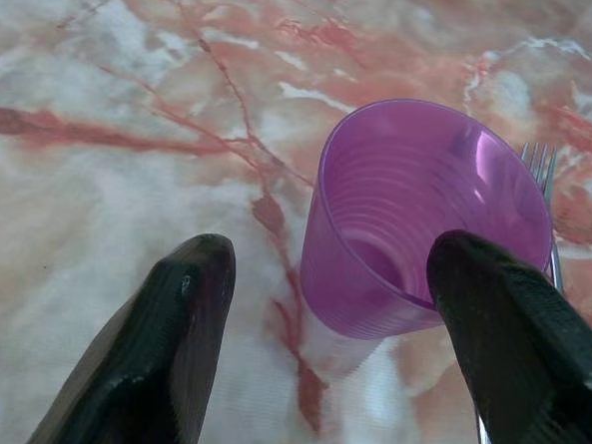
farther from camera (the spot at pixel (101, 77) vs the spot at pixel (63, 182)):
the spot at pixel (101, 77)
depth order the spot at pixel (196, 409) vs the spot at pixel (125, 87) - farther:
the spot at pixel (125, 87)
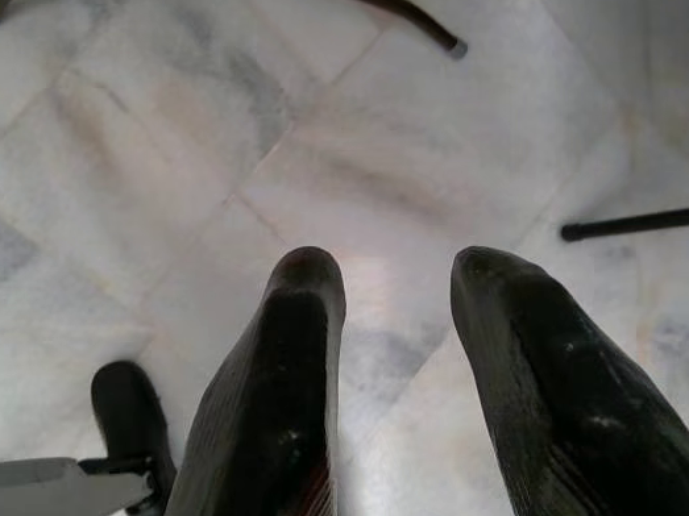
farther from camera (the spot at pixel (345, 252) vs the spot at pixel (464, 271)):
the spot at pixel (345, 252)
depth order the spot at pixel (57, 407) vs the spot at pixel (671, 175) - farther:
the spot at pixel (671, 175)
